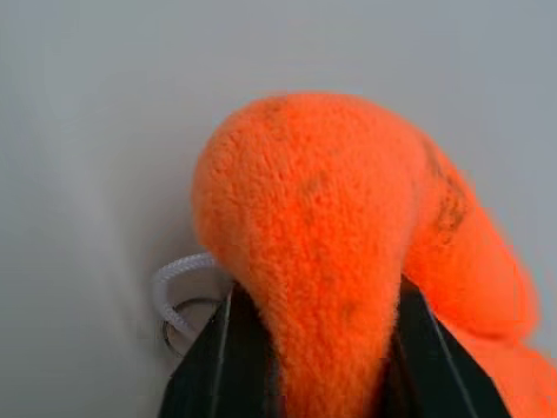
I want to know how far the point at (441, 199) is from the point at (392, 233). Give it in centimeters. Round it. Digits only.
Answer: 3
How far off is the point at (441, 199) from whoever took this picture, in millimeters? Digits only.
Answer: 97
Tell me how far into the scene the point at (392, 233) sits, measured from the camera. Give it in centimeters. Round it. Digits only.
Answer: 7
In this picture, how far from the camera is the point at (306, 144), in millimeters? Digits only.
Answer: 70
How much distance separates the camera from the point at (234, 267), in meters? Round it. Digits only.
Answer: 0.07
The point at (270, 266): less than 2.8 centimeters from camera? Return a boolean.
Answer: False
